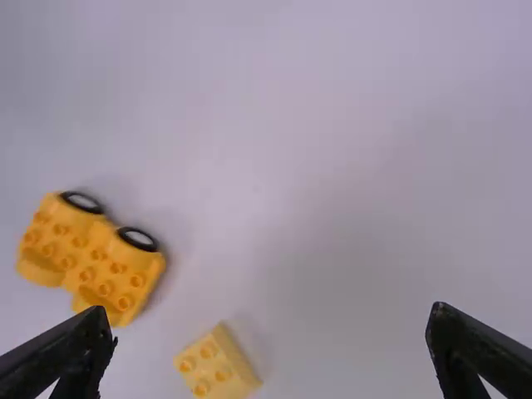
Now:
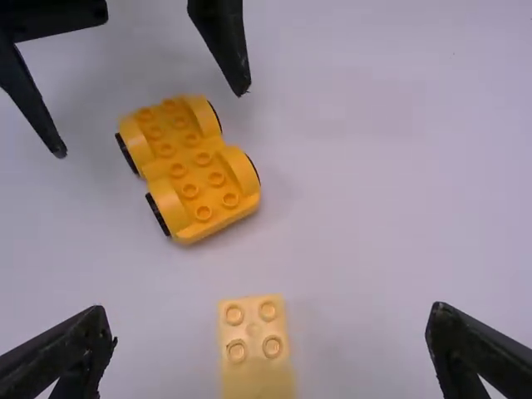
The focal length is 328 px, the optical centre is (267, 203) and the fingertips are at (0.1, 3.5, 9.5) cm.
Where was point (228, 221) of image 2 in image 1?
[147, 293]
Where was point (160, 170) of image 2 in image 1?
[74, 285]
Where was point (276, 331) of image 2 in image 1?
[220, 362]
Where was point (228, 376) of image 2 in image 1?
out of view
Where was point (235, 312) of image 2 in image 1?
[187, 363]
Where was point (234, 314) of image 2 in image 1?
[187, 365]
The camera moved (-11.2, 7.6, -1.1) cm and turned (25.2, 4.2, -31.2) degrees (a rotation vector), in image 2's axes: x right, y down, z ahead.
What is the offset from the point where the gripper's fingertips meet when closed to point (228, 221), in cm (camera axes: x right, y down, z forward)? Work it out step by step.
Match in image 1: (147, 293)
Lens distortion: small
With the camera's turn undone = (147, 293) rotated by (-25.2, -4.2, 31.2) degrees = (11, 368)
Parallax in x = 11 − 228 = -217 px
Pixels from centre = 11 − 267 = -256 px
Depth = (focal length × move right − pixels from centre × move ahead) ÷ parallax = (328 × (-11.2) − (-256) × (-1.1)) ÷ (-217) = (-3673.6 − 281.6) ÷ (-217) = -3955.2 ÷ (-217) = 18.2 cm
Right of the camera = (x − centre x) × depth ÷ focal length = (228 − 267) × 18.2 ÷ 328 = -2.2 cm
Down from the camera = (y − centre y) × depth ÷ focal length = (221 − 203) × 18.2 ÷ 328 = 1.0 cm
From the fingertips = (right, down, depth) − fingertips = (-2.2, 1.0, 18.2) − (0.1, 3.5, 9.5) = (-2.3, -2.5, 8.7) cm
Is that point where the fingertips would close? no
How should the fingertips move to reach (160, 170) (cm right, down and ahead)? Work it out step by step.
Match in image 1: (74, 285)
Lens distortion: small
With the camera's turn undone = (74, 285) rotated by (-25.2, -4.2, 31.2) degrees = (-53, 311)
Parallax in x = -53 − 160 = -213 px
Pixels from centre = -53 − 267 = -320 px
Depth = (focal length × move right − pixels from centre × move ahead) ÷ parallax = (328 × (-11.2) − (-320) × (-1.1)) ÷ (-213) = (-3673.6 − 352) ÷ (-213) = -4025.6 ÷ (-213) = 18.9 cm
Right of the camera = (x − centre x) × depth ÷ focal length = (160 − 267) × 18.9 ÷ 328 = -6.2 cm
Down from the camera = (y − centre y) × depth ÷ focal length = (170 − 203) × 18.9 ÷ 328 = -1.9 cm
From the fingertips = (right, down, depth) − fingertips = (-6.2, -1.9, 18.9) − (0.1, 3.5, 9.5) = (-6.3, -5.4, 9.4) cm
Is that point where the fingertips would close? no
